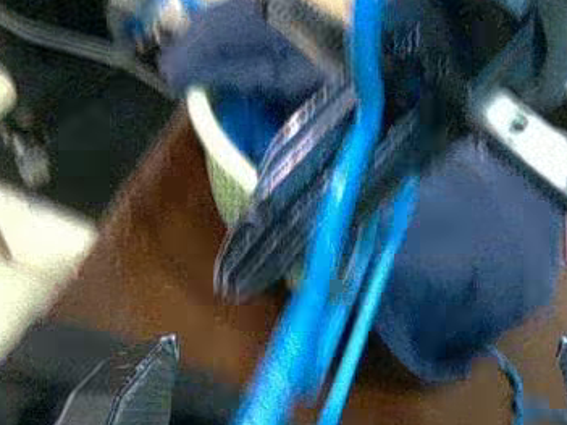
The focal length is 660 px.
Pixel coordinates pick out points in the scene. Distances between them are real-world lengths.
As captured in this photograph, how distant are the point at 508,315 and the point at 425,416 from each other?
83 mm

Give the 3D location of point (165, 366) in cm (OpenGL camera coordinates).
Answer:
(-1.8, -2.3, -9.9)

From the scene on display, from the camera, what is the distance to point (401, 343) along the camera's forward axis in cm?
39.2

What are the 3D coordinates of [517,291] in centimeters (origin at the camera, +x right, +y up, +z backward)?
(14.9, -5.0, -40.3)

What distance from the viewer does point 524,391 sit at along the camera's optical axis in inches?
17.72

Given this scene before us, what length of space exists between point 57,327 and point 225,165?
0.428 ft

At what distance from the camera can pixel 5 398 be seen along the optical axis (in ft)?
1.035

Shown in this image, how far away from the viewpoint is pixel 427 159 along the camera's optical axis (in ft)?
0.598

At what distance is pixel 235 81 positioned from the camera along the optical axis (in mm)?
453

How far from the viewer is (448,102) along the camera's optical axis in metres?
0.175

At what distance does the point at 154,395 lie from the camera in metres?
0.094

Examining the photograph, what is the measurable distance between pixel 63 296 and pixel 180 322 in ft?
0.227

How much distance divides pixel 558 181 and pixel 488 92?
1.24 inches

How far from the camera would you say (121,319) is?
0.386 metres

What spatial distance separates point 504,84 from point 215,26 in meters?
0.322

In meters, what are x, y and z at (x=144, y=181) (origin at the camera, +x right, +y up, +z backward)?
(-0.103, 0.022, -0.496)

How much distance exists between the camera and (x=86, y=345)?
35.4 cm
